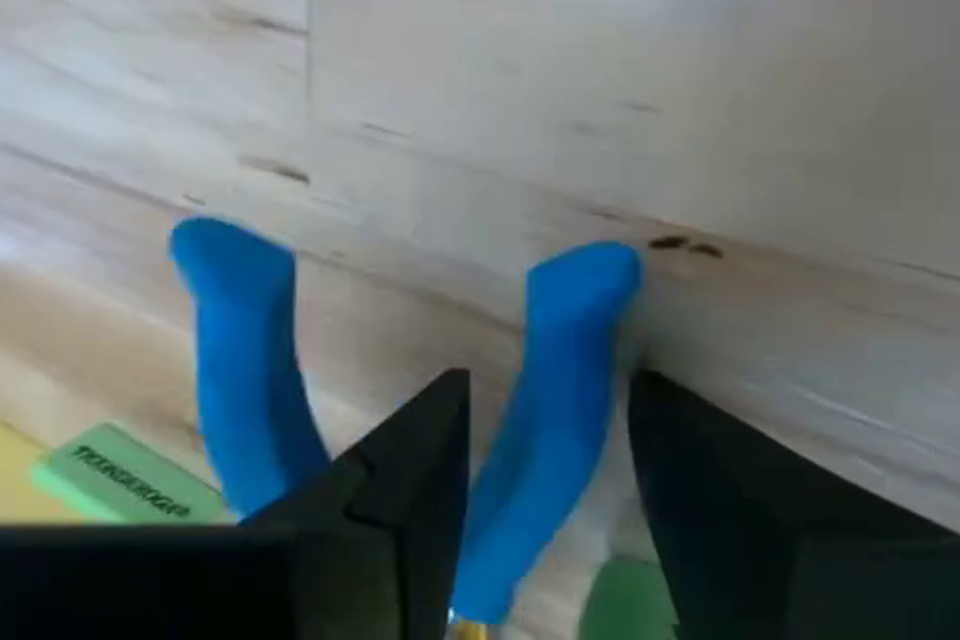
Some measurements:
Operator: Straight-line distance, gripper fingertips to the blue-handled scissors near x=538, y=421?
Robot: About 0.5 in
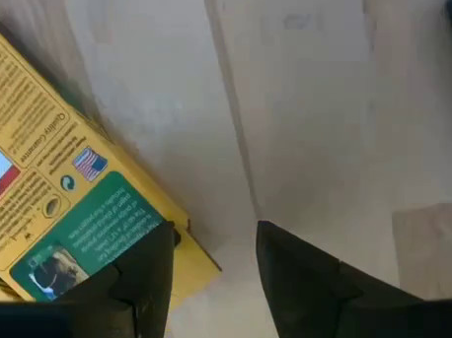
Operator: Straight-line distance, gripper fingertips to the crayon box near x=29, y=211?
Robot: About 2.5 in
